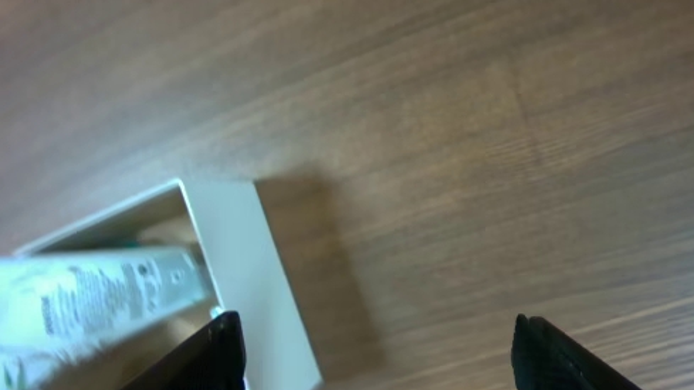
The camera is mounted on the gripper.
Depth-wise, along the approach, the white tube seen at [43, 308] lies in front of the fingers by 0.107 metres.
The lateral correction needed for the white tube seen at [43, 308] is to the left.
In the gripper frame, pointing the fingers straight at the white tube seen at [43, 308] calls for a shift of 0.176 metres to the left and 0.090 metres down.
